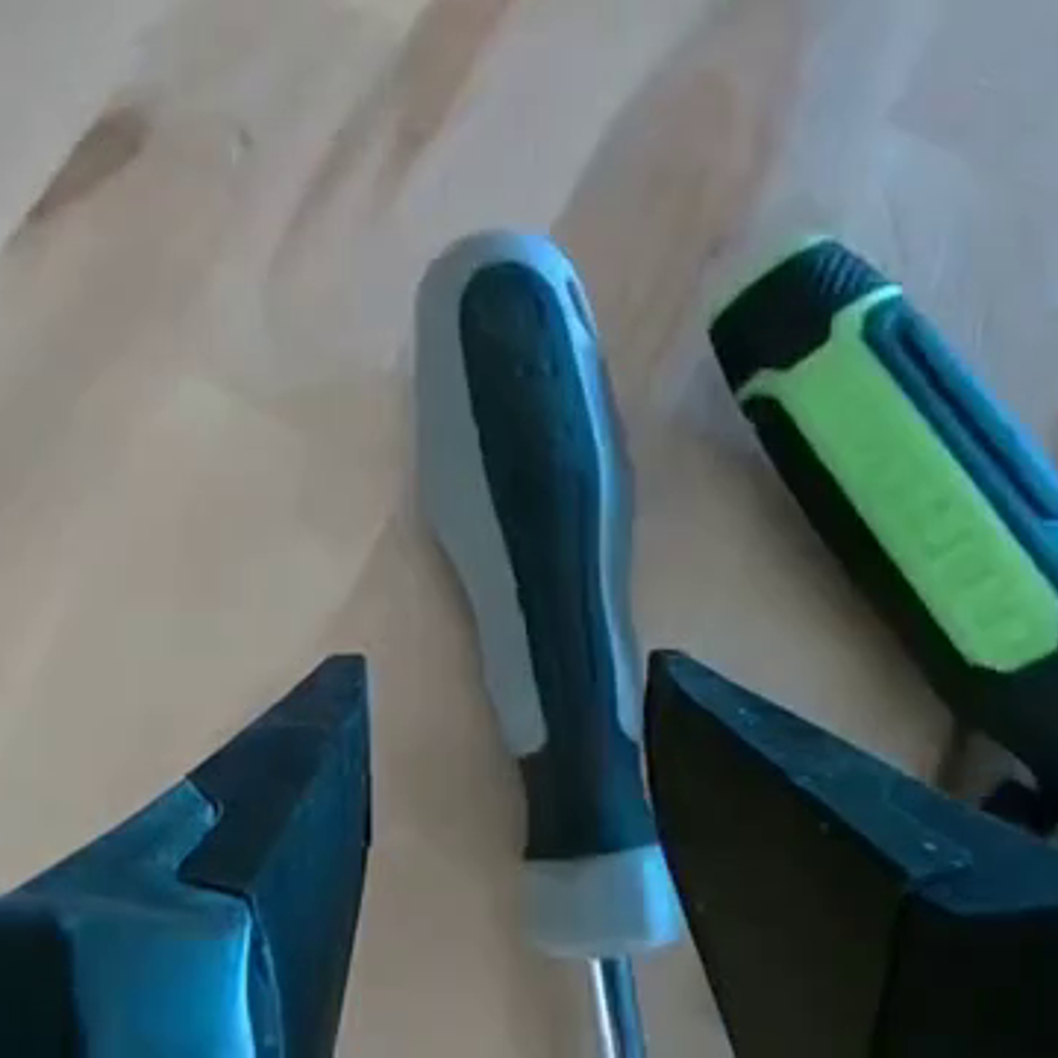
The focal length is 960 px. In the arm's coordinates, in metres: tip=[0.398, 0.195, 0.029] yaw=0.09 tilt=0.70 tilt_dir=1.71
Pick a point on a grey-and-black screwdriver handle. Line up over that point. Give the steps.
Grey-and-black screwdriver handle: at (533, 556)
Where the gripper would land: (511, 716)
Offset right in the image ≈ 0.003 m
Offset up in the image ≈ 0.021 m
Image right, in the arm's axes = (cos(yaw), sin(yaw)) = (cos(0.09), sin(0.09)) = (0.996, 0.090)
Image up, in the arm's axes = (-sin(yaw), cos(yaw)) = (-0.090, 0.996)
Move = offset right · image right + offset up · image up = 0.003 · (0.996, 0.090) + 0.021 · (-0.090, 0.996) = (0.001, 0.021) m
Target = tip + move = (0.398, 0.195) + (0.001, 0.021) = (0.399, 0.216) m
Length of the move = √(0.001² + 0.021²) = 0.021 m
Lined up already (within 0.02 m)? 0.021 ≥ 0.02, so no
